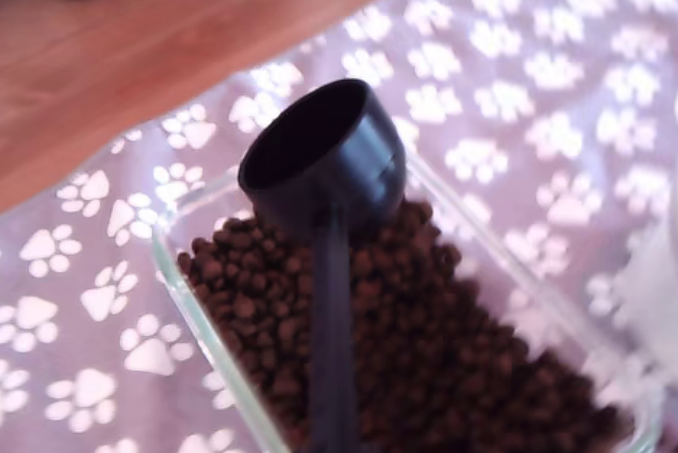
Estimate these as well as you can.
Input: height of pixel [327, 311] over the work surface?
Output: Its height is 14.2cm.
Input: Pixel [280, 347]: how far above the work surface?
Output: It's 3.9cm up.
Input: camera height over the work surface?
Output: The camera is at 26.3cm.
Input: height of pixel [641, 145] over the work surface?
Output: Its height is 0.0cm.
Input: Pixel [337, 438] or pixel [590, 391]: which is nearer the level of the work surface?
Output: Pixel [590, 391] is lower.
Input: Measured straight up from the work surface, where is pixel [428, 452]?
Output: It's 3.7cm up.
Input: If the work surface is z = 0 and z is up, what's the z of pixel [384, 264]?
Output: Its height is 4.5cm.
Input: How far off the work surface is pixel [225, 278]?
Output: It's 4.1cm up.
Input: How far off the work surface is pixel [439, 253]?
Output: It's 4.5cm up.
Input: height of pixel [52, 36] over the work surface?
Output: Its height is 0.0cm.
